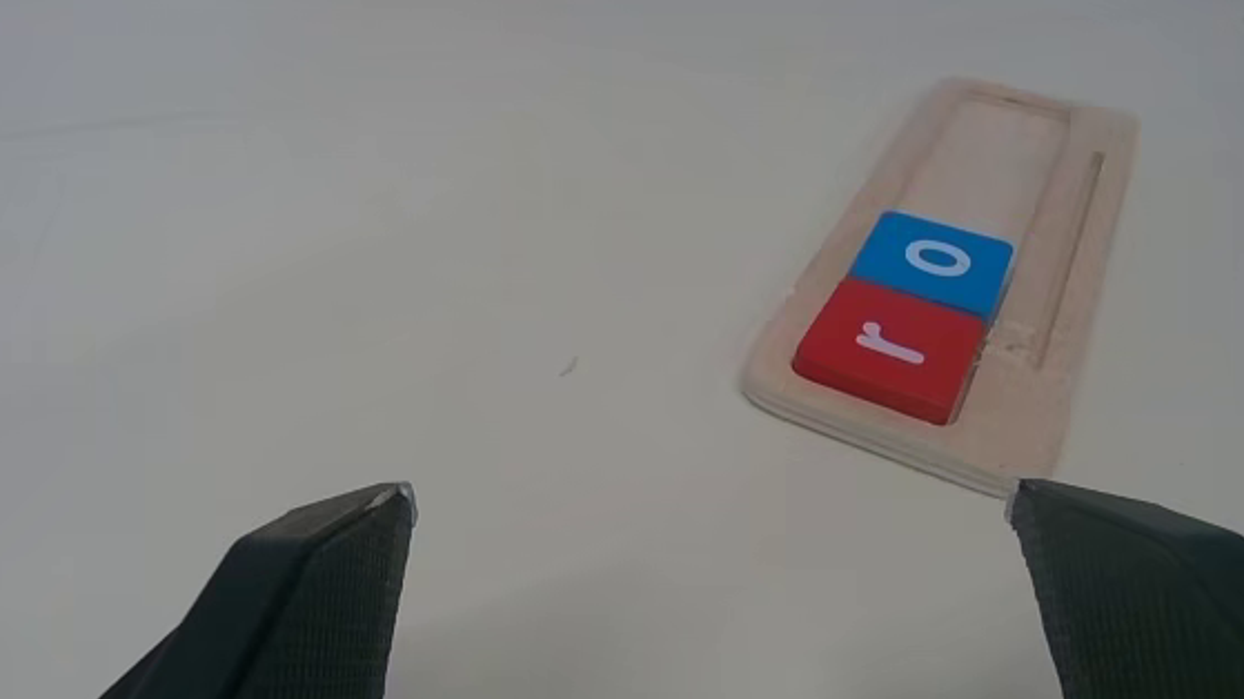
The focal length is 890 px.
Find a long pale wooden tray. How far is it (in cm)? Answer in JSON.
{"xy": [1027, 170], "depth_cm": 24.8}
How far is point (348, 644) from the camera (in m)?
0.081
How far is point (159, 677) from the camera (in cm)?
6.3
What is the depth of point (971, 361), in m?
0.181
